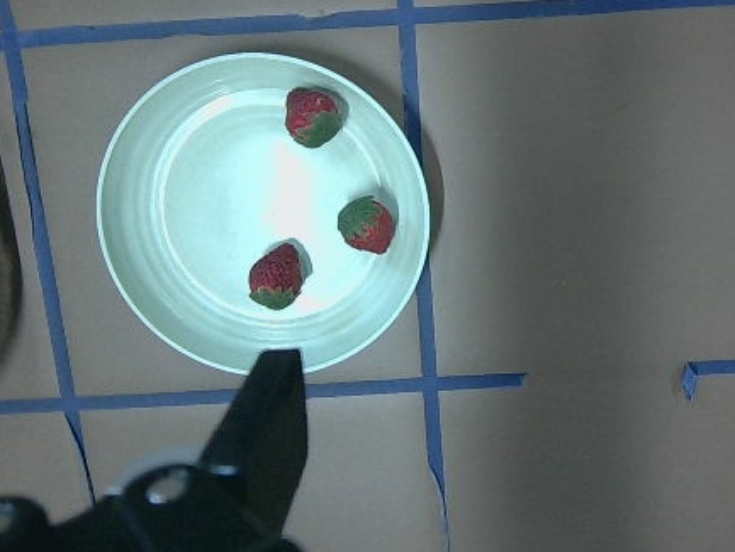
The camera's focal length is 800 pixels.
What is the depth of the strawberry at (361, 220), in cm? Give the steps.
Real size ≈ 3.5 cm
Opposite edges: (347, 206), (388, 247)
Apparent size = √((388 − 347)² + (247 − 206)²) = 58 px
Depth = focal length × real size ÷ apparent size = 800 × 3.5 ÷ 58 = 48.3 cm
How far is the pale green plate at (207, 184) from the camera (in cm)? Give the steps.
Real size ≈ 19.5 cm
Opposite edges: (97, 212), (428, 212)
Apparent size = 428 − 97 = 331 px
Depth = focal length × real size ÷ apparent size = 800 × 19.5 ÷ 331 = 47.1 cm
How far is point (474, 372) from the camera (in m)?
0.517
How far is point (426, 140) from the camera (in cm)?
48.5
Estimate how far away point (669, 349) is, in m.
0.514
